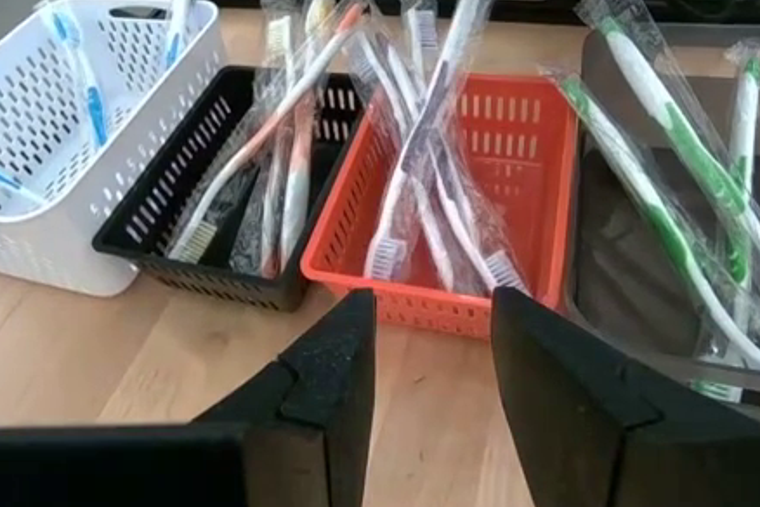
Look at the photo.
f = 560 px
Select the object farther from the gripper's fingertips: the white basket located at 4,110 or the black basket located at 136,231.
the white basket

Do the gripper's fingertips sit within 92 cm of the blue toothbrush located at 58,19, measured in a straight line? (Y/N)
Y

